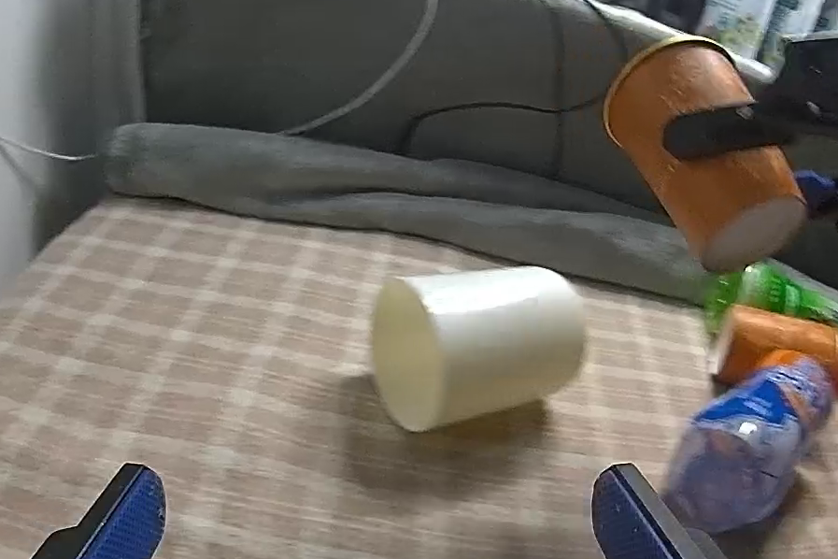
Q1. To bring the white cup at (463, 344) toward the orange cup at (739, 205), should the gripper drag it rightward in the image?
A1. Yes

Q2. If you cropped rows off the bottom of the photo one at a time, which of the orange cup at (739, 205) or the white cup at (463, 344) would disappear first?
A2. The white cup

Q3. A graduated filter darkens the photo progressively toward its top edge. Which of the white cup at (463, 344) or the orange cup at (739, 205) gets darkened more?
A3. The orange cup

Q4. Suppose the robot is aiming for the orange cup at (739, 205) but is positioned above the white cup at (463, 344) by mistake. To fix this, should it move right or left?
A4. Right

